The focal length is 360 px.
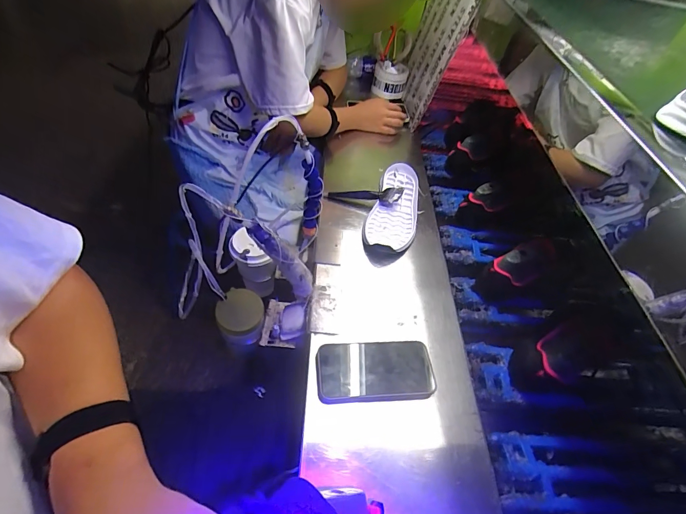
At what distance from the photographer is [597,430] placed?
0.563 m

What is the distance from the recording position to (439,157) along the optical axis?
100.4 cm

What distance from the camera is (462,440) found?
1.567ft

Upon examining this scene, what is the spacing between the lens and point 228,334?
57.8 centimetres

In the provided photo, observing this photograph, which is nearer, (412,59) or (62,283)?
(62,283)

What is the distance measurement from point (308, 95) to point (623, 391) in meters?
0.809

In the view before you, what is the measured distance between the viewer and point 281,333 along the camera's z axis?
589mm

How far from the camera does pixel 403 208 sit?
0.768 metres

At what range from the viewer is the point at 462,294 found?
0.695 m

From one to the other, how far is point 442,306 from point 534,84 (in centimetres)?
82.3

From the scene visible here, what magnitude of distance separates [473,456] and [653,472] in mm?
305

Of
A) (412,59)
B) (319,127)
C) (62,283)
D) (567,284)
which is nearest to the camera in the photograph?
(62,283)

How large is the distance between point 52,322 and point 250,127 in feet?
2.322

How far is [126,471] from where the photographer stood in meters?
0.274

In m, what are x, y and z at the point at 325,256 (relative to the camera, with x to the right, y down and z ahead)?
(-0.032, -0.001, 0.654)

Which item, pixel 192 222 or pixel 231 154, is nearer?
pixel 192 222

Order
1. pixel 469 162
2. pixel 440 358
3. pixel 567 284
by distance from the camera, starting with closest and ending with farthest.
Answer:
pixel 440 358
pixel 567 284
pixel 469 162

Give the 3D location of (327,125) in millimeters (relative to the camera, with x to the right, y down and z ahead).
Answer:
(-36, -301, 828)

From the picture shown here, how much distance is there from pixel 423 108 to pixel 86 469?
3.232ft

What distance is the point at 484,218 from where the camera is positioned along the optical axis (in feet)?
2.776

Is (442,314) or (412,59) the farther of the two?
(412,59)

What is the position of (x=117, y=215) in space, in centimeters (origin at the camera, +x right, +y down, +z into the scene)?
(-111.6, -20.6, 179.9)

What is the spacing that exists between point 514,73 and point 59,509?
1.416m
